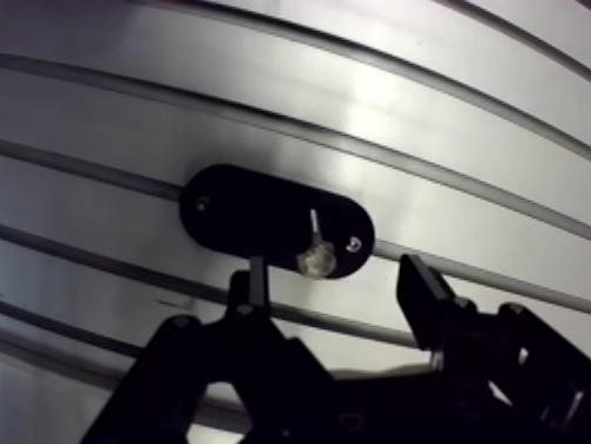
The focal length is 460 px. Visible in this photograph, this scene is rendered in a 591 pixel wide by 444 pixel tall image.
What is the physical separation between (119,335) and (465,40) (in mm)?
265

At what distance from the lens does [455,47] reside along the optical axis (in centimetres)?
23.3

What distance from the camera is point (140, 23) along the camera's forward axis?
21.4 centimetres

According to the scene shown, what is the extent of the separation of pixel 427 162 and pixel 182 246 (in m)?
0.14

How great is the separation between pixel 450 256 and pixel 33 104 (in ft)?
0.84

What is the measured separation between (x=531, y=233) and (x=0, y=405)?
1.206ft

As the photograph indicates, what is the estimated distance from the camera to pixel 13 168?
0.22 metres

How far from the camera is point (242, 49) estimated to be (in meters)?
0.22

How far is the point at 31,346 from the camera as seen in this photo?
9.66 inches

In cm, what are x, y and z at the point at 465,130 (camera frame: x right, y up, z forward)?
(9.8, 5.2, 24.3)

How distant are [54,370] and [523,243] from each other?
1.000 ft

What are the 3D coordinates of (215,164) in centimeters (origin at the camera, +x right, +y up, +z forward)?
(-4.2, 3.0, 23.4)

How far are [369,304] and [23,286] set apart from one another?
20.8cm

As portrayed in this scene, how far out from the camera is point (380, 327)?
26.7 cm

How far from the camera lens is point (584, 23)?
0.777 feet

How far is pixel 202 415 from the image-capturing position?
0.26 meters

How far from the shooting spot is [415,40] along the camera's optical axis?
0.23 m

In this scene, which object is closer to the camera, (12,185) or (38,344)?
(12,185)

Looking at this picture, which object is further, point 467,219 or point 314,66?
point 467,219

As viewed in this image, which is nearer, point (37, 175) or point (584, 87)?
point (37, 175)

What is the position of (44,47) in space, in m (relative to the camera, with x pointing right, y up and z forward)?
(-0.137, 0.098, 0.210)
